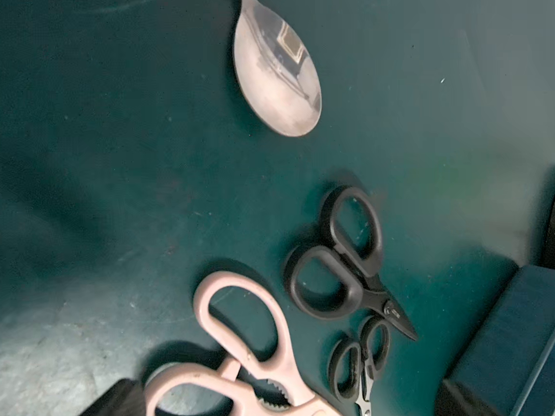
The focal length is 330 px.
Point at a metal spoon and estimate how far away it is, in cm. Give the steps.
Pixel: (279, 76)
Edge pixels: (232, 51), (287, 23)
Size in pixels = sqrt((287 - 232)**2 + (51 - 23)**2) = 62 px
True size ~ 2.5 cm
Depth = focal length * true size / size in pixels = 330 * 2.5 / 62 = 13.3 cm
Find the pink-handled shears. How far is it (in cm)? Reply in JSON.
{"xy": [248, 379], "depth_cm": 17.2}
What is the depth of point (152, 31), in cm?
11.2
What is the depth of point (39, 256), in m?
0.106
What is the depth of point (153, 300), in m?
0.133
